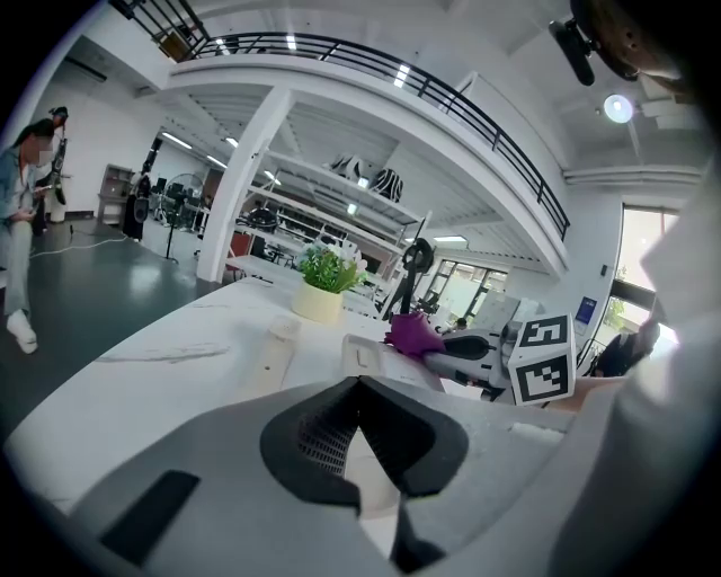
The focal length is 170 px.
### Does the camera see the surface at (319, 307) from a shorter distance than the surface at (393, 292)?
Yep

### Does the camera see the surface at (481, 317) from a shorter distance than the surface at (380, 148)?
Nope

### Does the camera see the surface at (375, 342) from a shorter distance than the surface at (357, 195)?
Yep

